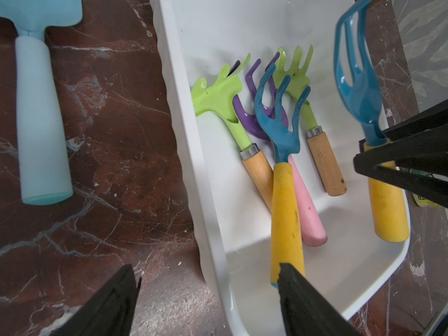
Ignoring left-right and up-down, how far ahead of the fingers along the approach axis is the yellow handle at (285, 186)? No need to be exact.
84 millimeters

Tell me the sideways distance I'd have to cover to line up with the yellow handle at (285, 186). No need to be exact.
right: 72 millimeters

